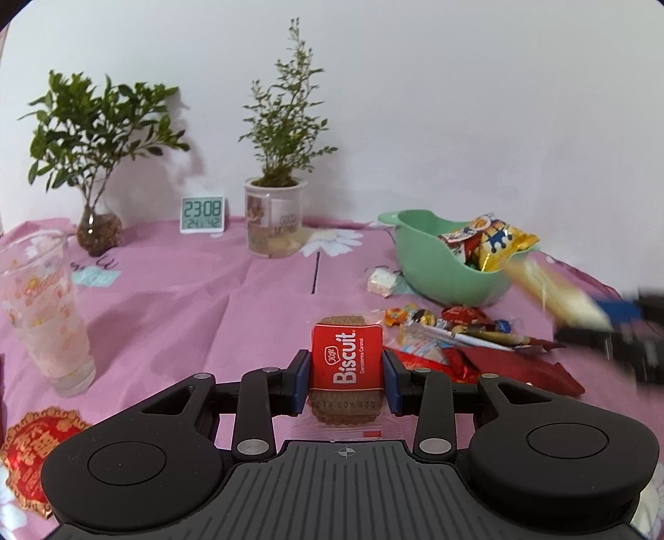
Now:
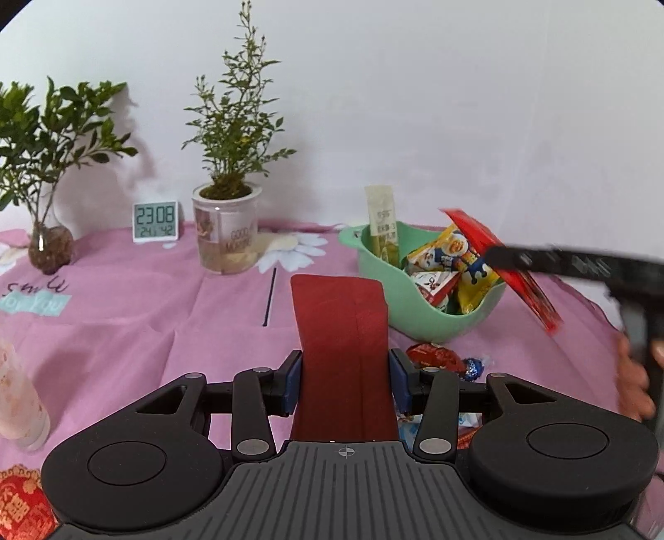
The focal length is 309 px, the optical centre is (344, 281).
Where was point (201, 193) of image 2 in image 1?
[253, 183]
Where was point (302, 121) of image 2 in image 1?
[343, 127]
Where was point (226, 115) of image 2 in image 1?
[278, 115]
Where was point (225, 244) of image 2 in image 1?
[274, 228]
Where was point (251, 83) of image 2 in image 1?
[301, 87]
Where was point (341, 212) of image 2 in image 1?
[375, 211]
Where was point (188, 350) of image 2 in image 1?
[242, 311]
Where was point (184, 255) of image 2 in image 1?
[232, 242]
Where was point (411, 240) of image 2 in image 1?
[440, 228]
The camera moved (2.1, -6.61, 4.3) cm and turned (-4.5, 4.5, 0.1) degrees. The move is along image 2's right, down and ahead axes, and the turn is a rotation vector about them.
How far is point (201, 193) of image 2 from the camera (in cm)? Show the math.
Same point in image 1: (253, 183)
Lens distortion: too large to triangulate
Estimated depth ~ 39.3 cm
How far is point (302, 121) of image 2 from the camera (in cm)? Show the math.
Same point in image 1: (343, 127)
Lens distortion: too large to triangulate
Estimated depth ~ 48.7 cm
